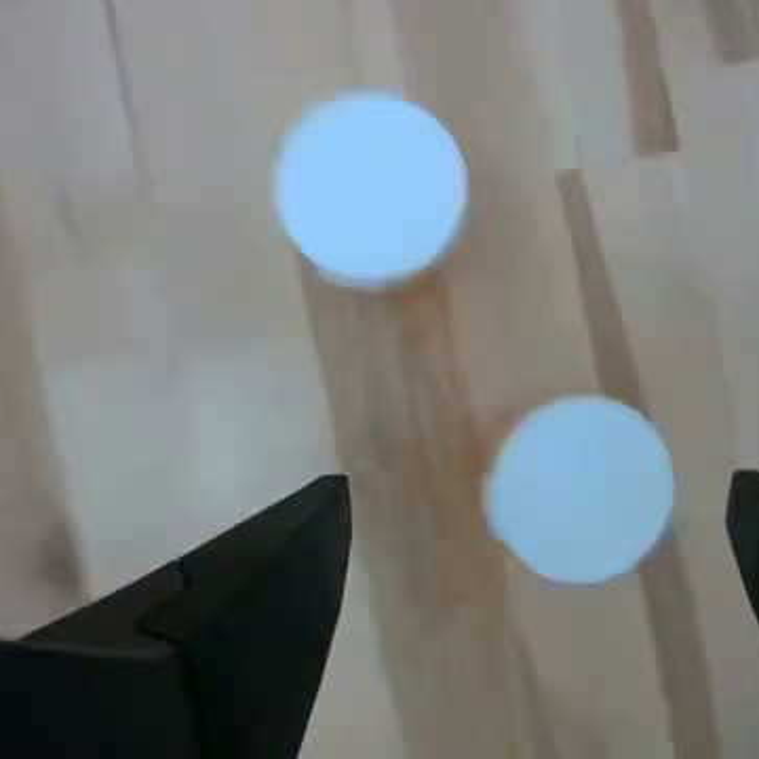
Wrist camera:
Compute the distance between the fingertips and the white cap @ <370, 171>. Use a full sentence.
The white cap @ <370, 171> is located 94 millimeters from the end effector's fingertips.
